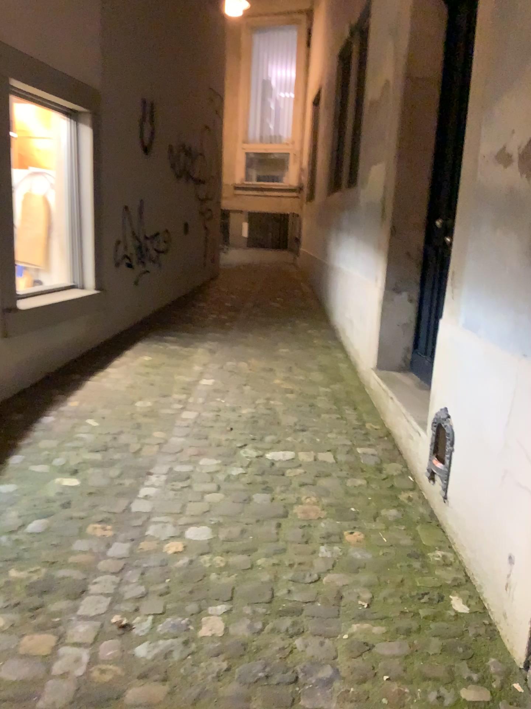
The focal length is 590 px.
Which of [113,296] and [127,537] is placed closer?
[127,537]

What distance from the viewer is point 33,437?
273 cm

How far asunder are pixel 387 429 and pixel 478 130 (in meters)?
1.54

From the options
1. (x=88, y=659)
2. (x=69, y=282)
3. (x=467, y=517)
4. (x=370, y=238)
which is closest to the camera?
(x=88, y=659)

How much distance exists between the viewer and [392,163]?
323cm

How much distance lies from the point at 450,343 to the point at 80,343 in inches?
103

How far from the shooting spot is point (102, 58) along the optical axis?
396cm

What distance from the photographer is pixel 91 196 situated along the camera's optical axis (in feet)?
13.0

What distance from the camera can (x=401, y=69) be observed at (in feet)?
10.3

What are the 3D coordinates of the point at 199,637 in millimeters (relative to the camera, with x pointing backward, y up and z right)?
(-1638, -805, -181)

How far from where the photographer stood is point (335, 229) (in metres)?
4.99

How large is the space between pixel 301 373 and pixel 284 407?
1.92ft

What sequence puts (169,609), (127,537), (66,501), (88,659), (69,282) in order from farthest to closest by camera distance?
(69,282) → (66,501) → (127,537) → (169,609) → (88,659)

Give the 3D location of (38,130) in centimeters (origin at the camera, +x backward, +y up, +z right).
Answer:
(-407, 149, -156)

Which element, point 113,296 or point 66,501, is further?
point 113,296

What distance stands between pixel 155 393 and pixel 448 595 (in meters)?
2.01

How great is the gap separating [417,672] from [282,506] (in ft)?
2.79

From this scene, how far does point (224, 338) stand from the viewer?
4.54 meters

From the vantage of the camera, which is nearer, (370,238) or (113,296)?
(370,238)

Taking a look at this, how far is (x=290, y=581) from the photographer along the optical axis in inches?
73.8

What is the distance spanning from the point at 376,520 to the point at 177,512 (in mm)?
751

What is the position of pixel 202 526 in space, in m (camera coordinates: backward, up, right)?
(-2.15, -0.65, -0.23)

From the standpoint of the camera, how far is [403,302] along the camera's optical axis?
335 cm
